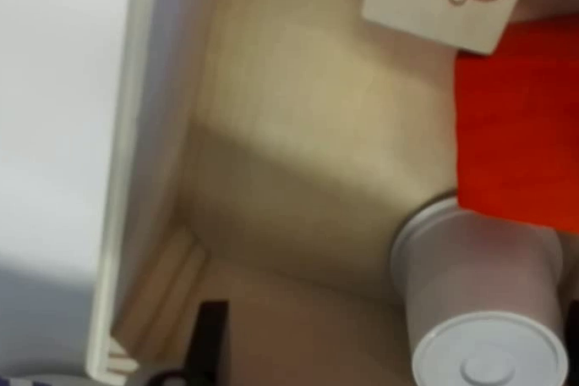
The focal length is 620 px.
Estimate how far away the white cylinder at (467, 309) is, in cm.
15.5
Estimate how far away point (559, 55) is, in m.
0.14
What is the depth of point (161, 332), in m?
0.17
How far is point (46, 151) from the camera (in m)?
0.20
